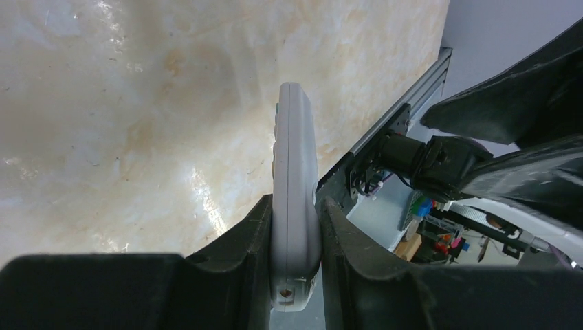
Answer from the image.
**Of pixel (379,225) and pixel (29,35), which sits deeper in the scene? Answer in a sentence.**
Pixel (379,225) lies farther out.

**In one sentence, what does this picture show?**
A black gripper holds a long, pale grey object over a beige, mottled surface, with dark items and clutter off to the right.

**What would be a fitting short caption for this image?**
Gripper holding a slim grey object

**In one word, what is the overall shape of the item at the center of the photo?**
Elongated

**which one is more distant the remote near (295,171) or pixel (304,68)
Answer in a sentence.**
Pixel (304,68) sits farther back.

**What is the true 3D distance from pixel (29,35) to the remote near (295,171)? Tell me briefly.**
Approximately 12.5 cm.

